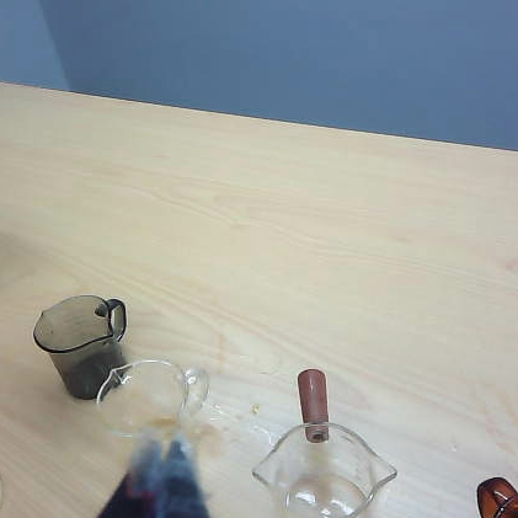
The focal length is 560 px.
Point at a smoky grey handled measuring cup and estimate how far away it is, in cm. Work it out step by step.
Pixel: (80, 331)
Edge pixels: (54, 364), (125, 316)
Span in the image = √((125 − 54)² + (364 − 316)²) = 86 px
Real span ≈ 6.8 cm
Depth = focal length × real span ÷ span in the image = 560 × 6.8 ÷ 86 = 44.3 cm
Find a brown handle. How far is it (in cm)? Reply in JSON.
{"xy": [313, 390], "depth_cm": 36.0}
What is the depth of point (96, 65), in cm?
237.1
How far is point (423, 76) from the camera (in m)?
1.499
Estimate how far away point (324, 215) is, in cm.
58.0
